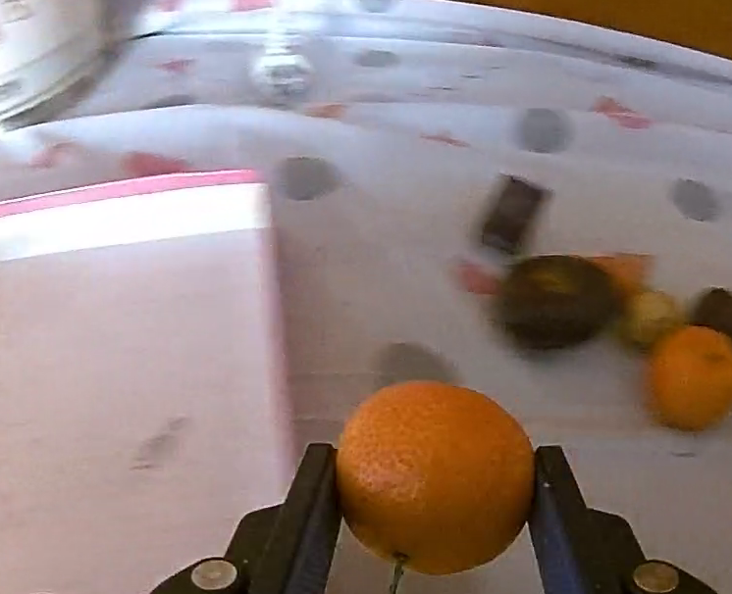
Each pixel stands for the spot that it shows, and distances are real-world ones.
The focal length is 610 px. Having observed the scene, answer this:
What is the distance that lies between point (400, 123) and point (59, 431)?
0.759 feet

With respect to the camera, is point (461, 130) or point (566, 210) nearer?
point (566, 210)

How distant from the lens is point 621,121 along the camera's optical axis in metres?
0.319

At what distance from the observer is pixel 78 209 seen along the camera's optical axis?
249mm

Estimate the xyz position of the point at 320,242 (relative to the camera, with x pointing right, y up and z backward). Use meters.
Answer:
(-0.020, 0.023, -0.259)

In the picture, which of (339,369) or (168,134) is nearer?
(339,369)

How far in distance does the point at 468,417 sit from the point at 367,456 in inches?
0.77

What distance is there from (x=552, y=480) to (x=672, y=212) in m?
0.255

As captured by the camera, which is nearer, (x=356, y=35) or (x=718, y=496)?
(x=718, y=496)

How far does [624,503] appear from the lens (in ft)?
0.600

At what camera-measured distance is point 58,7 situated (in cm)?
31.2

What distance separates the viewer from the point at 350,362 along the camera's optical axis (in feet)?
0.717

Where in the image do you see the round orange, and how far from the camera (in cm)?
(434,478), 9.8 cm

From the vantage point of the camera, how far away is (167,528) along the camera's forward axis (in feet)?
0.562

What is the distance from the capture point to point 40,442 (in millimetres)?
189

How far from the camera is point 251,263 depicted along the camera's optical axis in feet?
0.813

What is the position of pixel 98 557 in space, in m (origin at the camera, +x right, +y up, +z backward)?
(-0.085, -0.080, -0.162)

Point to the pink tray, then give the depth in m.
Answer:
(43,402), 0.200 m

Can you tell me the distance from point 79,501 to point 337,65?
0.316m
